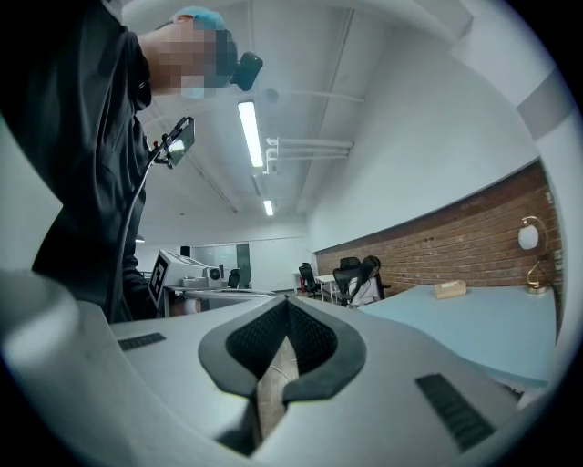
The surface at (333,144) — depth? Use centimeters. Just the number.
186.3
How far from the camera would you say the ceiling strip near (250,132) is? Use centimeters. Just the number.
160.3
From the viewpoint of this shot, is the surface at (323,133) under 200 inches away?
Yes.
